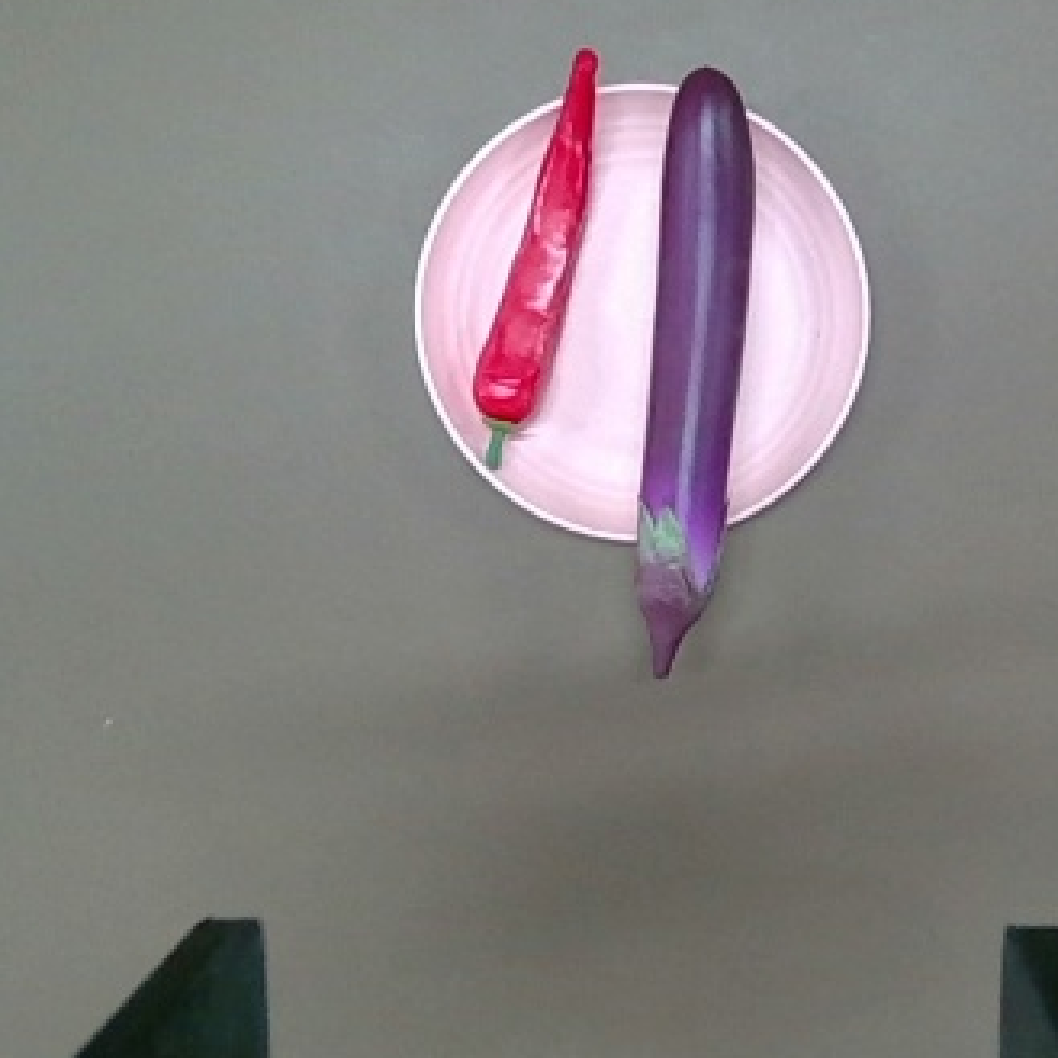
| the eggplant located at (x=696, y=323) long side | 24.2 cm |
| the eggplant located at (x=696, y=323) depth from viewpoint | 49.8 cm |
| object width the eggplant located at (x=696, y=323) | 3.6 cm |
